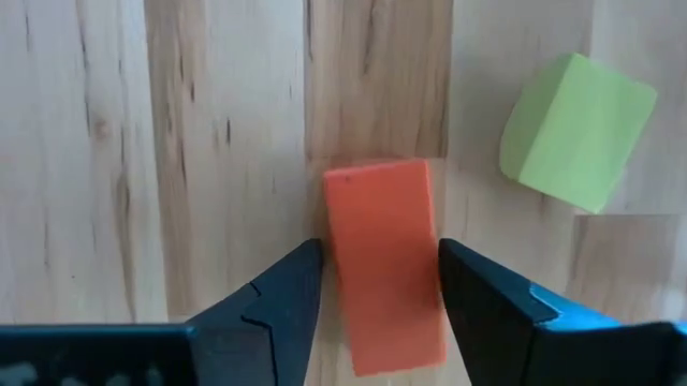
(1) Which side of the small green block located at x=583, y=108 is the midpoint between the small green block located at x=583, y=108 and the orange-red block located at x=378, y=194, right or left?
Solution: left
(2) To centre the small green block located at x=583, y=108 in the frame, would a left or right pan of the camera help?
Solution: right
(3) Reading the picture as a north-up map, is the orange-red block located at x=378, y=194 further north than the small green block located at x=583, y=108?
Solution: no
